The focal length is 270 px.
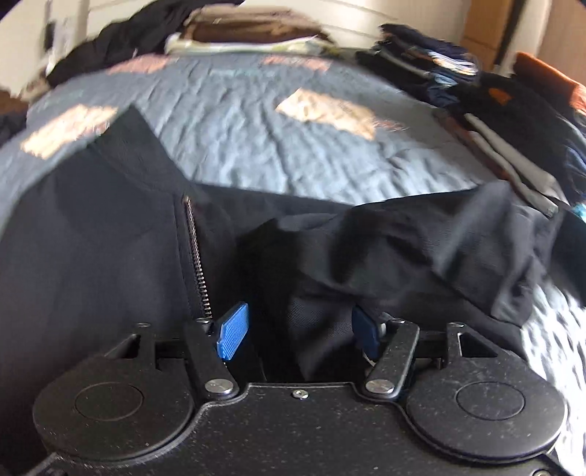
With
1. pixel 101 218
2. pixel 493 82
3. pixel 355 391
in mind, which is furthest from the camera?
pixel 493 82

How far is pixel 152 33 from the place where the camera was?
0.641 meters

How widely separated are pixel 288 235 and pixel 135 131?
150mm

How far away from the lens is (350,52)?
3.586 ft

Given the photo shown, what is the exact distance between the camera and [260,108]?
43.5 centimetres

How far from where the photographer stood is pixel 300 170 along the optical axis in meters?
0.317

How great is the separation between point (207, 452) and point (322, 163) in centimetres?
33.1

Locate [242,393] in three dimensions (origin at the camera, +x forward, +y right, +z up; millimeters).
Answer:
(62, -15, -38)

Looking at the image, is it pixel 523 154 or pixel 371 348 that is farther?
pixel 523 154

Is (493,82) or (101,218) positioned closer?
(101,218)

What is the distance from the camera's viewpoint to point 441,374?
2.44 inches

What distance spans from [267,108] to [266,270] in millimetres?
384

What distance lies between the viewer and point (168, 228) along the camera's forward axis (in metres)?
0.174

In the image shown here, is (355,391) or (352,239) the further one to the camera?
(352,239)

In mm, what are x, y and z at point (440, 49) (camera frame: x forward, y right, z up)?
(667, 470, 647)

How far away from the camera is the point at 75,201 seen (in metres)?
0.142

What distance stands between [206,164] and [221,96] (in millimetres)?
255

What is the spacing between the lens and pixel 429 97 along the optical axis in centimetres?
70.7

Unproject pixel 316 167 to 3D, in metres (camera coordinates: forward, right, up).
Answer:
(0.327, 0.020, 0.091)

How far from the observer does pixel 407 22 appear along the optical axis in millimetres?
1157

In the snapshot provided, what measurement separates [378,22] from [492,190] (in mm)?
1551

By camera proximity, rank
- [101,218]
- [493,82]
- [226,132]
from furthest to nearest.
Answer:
1. [493,82]
2. [226,132]
3. [101,218]

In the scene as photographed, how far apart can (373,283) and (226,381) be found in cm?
10.3
